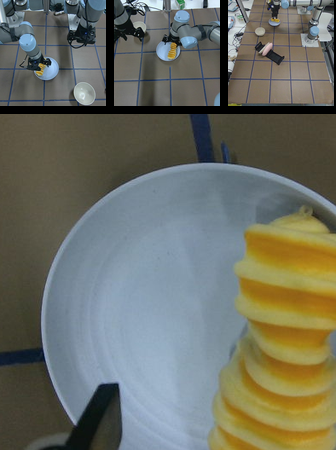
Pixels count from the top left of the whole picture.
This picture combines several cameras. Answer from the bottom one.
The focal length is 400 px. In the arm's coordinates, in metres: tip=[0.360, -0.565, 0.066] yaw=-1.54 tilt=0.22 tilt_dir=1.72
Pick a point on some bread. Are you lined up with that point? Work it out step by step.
Bread: at (292, 332)
Where the gripper would land: (247, 358)
Offset right in the image ≈ 0.020 m
Offset up in the image ≈ 0.015 m
Image right, in the arm's axes = (cos(yaw), sin(yaw)) = (cos(-1.54), sin(-1.54)) = (0.031, -1.000)
Image up, in the arm's axes = (-sin(yaw), cos(yaw)) = (1.000, 0.031)
Move = offset right * image right + offset up * image up = 0.020 * (0.031, -1.000) + 0.015 * (1.000, 0.031) = (0.016, -0.020) m
Target = tip + move = (0.360, -0.565) + (0.016, -0.020) = (0.376, -0.585) m
Distance to move = sqrt(0.016^2 + (-0.020)^2) = 0.026 m
Lined up (within 0.02 m)? 0.026 >= 0.02, so no
